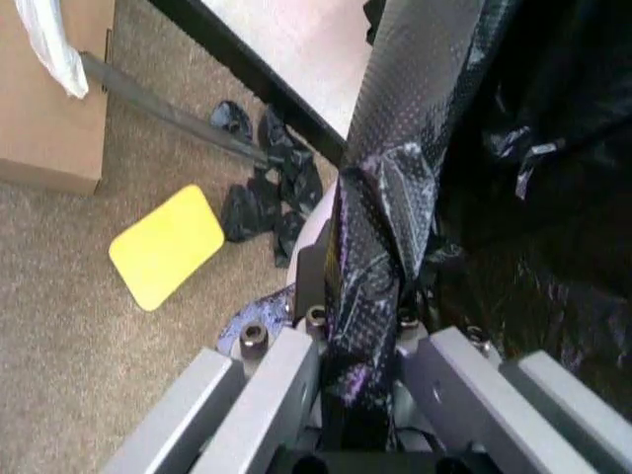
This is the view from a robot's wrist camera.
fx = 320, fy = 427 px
**Depth to the cardboard box at pixel (49, 99), please.
(A) 13.0 centimeters
(B) 6.4 centimeters
(C) 26.5 centimeters
(D) 53.9 centimeters**
(C)

**So how much further back is the surface at (256, 168) than the garbage bag at pixel (374, 296), then?
(A) 154.6 centimeters
(B) 37.7 centimeters
(C) 76.3 centimeters**
(B)

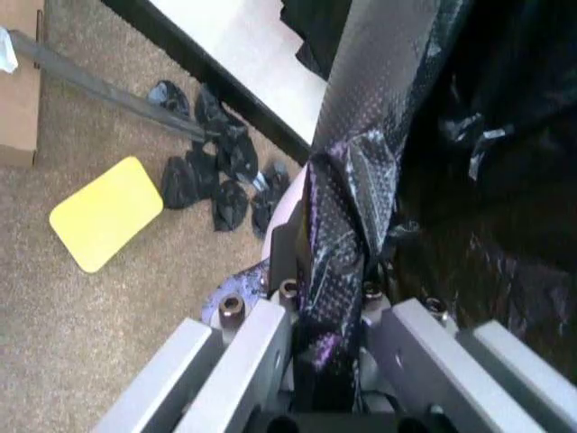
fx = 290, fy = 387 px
**Depth to the surface at (66, 170), please.
(A) 34.5 centimeters
(B) 74.1 centimeters
(C) 16.1 centimeters
(D) 7.5 centimeters**
(A)

